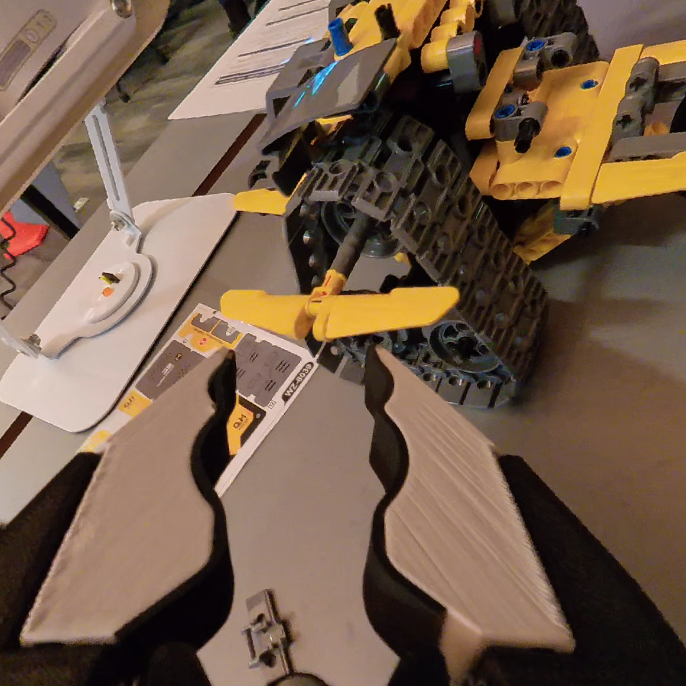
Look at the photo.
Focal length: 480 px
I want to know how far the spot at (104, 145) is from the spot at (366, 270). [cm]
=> 21.7 cm
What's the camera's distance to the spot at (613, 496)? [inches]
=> 6.5 in
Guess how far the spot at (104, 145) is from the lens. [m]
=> 0.347 m
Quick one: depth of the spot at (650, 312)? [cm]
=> 20.1 cm
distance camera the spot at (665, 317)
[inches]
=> 7.8 in
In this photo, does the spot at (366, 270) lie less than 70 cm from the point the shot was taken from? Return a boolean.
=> True
